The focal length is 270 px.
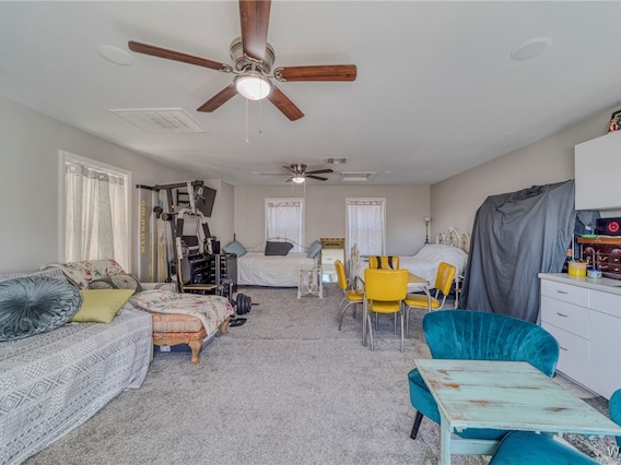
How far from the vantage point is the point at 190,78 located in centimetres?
203

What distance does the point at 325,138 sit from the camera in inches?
130

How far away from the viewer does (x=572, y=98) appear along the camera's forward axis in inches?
87.1

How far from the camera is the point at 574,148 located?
264 centimetres

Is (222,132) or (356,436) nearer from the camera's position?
(356,436)

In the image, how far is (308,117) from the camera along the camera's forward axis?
270 centimetres

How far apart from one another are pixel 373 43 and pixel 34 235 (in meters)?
3.46

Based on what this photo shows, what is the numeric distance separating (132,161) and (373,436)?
4.40m

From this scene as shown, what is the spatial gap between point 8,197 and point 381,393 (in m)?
3.65

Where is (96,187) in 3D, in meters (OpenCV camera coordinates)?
(-2.64, -0.56, 3.38)

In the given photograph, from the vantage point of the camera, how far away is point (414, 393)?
150 cm

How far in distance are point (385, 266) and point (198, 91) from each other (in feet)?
10.8

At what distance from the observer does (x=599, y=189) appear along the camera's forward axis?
7.40 feet

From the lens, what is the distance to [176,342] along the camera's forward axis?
267 cm

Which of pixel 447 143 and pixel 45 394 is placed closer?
pixel 45 394

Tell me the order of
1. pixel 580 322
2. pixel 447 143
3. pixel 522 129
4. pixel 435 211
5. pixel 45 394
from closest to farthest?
pixel 45 394, pixel 580 322, pixel 522 129, pixel 447 143, pixel 435 211

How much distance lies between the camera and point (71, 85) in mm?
2187

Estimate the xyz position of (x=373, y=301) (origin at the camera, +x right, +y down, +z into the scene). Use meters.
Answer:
(0.74, 0.81, 3.09)

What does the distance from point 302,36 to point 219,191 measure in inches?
201

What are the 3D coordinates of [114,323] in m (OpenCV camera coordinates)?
(-1.59, 0.74, 2.22)

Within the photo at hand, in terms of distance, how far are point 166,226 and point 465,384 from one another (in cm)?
468

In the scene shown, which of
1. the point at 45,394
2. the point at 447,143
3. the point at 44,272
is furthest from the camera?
the point at 447,143

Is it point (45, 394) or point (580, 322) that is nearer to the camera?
point (45, 394)
